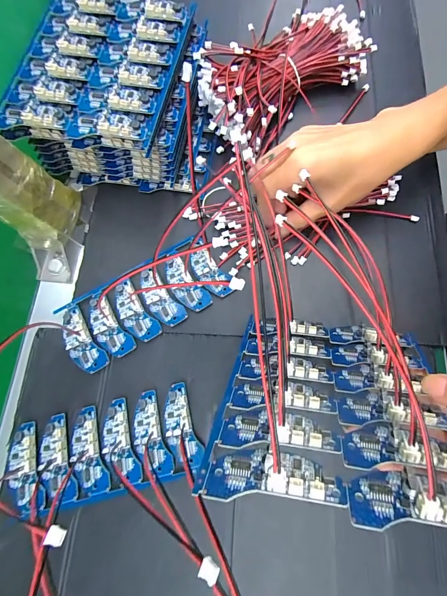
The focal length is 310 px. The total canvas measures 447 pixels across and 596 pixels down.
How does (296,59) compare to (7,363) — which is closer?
(296,59)

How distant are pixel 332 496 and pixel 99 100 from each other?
1.023 feet

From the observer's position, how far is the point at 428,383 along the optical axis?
0.20 m

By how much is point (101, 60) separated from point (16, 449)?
0.34 metres

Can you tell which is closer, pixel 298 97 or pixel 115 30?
pixel 115 30

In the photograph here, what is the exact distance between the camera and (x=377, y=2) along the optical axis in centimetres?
33.6

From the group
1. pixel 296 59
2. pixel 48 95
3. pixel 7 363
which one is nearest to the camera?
pixel 48 95

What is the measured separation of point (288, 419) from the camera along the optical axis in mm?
183

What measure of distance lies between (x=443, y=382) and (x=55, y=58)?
393mm

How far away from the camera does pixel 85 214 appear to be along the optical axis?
32.3 centimetres

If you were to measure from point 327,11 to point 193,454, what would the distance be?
455 mm

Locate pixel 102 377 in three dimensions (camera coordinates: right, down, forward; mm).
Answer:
(-104, 67, 293)

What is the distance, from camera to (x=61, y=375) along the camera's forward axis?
0.30m

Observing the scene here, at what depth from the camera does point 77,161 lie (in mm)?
311

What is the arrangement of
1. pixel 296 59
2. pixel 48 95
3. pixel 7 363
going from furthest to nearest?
pixel 7 363
pixel 296 59
pixel 48 95

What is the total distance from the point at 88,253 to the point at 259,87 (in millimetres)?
244

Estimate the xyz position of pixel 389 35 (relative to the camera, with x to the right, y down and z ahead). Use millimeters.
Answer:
(209, -331, 335)

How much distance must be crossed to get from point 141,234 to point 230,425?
0.737ft

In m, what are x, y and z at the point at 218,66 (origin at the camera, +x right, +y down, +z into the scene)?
(-0.005, -0.239, 0.293)

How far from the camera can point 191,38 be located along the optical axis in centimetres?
28.5

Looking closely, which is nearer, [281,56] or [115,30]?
[115,30]

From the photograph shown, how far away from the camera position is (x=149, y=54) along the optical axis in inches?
9.87

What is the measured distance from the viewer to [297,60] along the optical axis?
0.982ft
